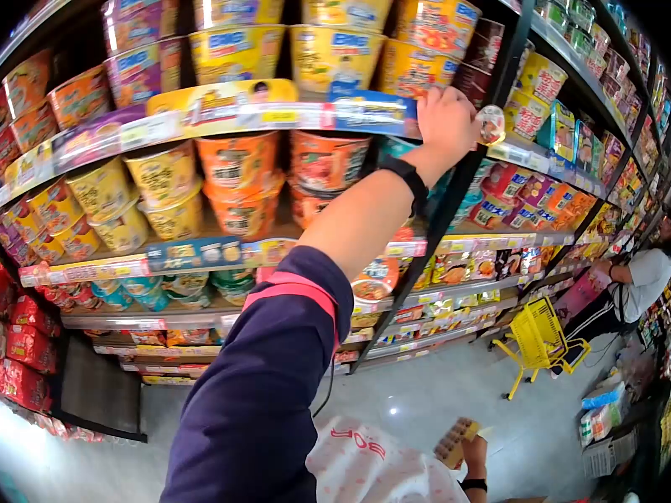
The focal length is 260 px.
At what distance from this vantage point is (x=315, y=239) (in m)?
0.25

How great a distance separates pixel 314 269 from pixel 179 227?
0.34 meters

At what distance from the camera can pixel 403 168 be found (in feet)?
0.85

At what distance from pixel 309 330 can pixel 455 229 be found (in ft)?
1.76

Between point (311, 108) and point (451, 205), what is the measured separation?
33.2cm

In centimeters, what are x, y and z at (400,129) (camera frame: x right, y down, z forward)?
(9.4, -17.7, 33.5)

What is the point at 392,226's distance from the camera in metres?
0.27

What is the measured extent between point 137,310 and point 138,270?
0.29m

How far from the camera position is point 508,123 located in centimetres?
42.9

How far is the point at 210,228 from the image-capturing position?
50.2 cm

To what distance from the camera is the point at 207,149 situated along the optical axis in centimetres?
32.4

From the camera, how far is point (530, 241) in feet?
2.25

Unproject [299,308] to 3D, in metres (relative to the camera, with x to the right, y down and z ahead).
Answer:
(-0.027, 0.043, 0.192)

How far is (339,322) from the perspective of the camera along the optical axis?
22.8 cm

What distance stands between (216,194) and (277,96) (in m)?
0.19

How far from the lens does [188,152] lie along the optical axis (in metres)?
0.34

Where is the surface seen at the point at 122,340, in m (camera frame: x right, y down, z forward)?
(-0.855, 0.341, 0.724)

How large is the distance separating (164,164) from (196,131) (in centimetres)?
9.9
